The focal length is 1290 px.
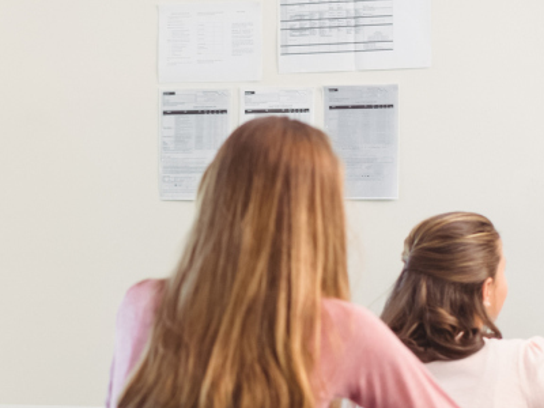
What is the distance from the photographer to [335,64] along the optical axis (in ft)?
12.5

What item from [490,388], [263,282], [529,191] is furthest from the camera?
[529,191]

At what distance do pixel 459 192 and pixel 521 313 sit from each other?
15.4 inches

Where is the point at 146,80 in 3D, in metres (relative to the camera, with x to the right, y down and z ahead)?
(-0.39, -0.38, 4.02)

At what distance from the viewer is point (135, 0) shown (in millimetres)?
4033

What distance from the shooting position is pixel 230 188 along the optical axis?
1487mm

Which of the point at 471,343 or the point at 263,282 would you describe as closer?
the point at 263,282

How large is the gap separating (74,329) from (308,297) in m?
2.77

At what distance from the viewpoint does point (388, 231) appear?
380cm

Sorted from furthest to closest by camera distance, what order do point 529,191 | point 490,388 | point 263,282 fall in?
point 529,191 > point 490,388 > point 263,282

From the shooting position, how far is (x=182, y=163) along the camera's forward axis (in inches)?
157

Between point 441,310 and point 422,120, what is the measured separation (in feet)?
5.77

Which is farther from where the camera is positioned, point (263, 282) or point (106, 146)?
point (106, 146)

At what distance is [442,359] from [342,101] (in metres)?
1.84

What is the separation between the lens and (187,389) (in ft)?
4.64

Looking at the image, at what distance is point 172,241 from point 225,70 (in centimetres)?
56

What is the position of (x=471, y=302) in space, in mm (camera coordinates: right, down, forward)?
(321, 159, 2082)

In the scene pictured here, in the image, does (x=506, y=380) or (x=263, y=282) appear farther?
(x=506, y=380)

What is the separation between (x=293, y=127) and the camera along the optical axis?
4.97 ft

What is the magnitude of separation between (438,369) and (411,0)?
192 cm

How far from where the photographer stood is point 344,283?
1525 millimetres

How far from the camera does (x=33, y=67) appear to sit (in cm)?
414

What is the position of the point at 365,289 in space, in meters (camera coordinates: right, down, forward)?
(0.27, 0.25, 3.81)
